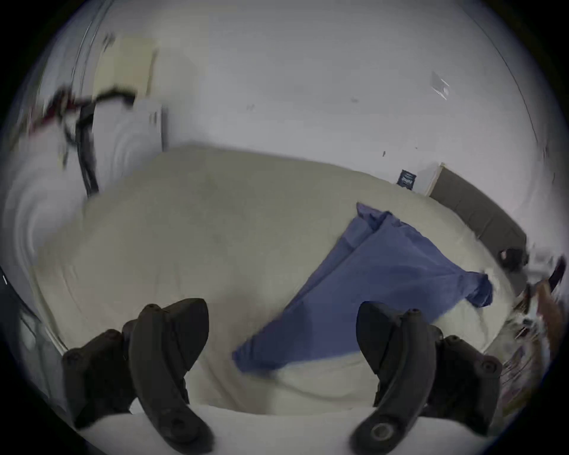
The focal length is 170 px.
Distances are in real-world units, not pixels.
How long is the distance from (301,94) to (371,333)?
1.14 metres

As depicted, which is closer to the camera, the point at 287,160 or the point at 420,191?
the point at 287,160

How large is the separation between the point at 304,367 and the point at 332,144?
1.15 m

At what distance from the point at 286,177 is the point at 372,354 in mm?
656

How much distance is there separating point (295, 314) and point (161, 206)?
420 mm

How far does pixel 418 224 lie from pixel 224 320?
741mm

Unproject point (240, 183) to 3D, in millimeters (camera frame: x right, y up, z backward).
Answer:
(-149, 152, -544)

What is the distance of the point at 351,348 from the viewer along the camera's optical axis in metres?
0.19

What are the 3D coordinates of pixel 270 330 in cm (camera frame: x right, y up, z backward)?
(-2.0, -14.1, -20.4)

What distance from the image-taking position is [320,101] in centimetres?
83.4

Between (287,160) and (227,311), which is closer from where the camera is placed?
(227,311)

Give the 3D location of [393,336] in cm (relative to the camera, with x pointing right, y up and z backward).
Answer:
(5.0, -5.0, -5.6)

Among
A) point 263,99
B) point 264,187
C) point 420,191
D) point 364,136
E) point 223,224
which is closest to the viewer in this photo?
point 223,224

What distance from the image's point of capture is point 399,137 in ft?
3.09

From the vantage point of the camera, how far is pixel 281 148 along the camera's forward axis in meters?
1.02

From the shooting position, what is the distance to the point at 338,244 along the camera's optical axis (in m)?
0.36

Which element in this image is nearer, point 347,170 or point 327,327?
point 327,327

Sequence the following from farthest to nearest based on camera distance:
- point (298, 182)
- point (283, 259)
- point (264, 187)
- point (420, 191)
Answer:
point (420, 191), point (298, 182), point (264, 187), point (283, 259)

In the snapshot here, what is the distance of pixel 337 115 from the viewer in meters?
0.89

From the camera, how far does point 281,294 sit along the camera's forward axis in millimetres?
256

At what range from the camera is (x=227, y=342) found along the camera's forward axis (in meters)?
0.18

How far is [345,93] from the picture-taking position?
31.08 inches

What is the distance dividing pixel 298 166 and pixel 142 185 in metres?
0.73
